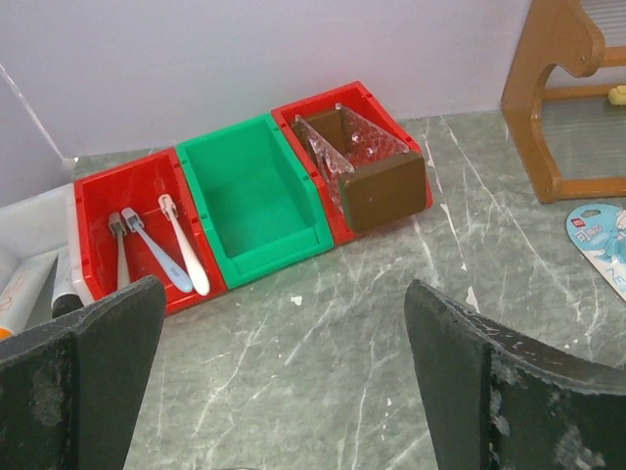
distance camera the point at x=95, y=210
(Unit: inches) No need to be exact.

18

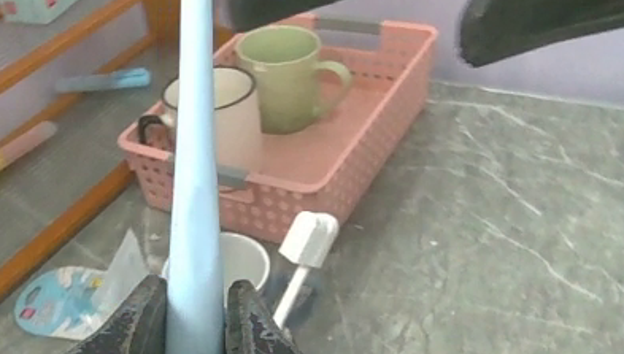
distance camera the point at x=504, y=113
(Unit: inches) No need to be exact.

29

